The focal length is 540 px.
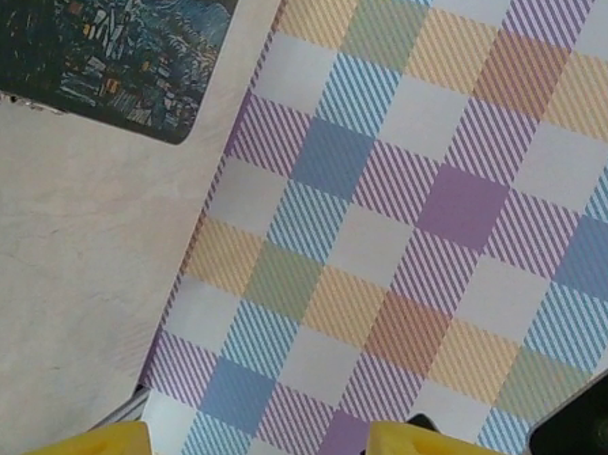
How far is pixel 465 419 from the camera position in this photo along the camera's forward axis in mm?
700

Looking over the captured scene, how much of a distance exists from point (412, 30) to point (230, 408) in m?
0.562

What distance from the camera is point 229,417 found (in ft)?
2.433

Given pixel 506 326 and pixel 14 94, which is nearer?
pixel 14 94

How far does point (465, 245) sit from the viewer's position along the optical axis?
27.47 inches

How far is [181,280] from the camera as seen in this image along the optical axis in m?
0.742

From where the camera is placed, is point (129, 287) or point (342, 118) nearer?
point (129, 287)

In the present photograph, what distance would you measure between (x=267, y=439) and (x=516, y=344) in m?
0.353

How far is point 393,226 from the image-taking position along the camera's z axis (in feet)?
2.326

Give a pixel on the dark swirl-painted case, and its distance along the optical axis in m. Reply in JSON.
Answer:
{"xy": [30, 12], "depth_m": 0.145}

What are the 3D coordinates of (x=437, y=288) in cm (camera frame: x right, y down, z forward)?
(17.0, 7.9, 70.3)

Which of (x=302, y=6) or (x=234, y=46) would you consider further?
(x=302, y=6)

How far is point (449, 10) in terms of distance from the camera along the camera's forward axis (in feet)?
2.283

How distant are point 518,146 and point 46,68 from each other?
63.2cm

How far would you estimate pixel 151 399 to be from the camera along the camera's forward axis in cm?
75.2

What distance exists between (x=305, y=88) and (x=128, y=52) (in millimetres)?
535

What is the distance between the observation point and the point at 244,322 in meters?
0.735

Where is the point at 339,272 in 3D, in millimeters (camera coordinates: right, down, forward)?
(46, 60, 719)
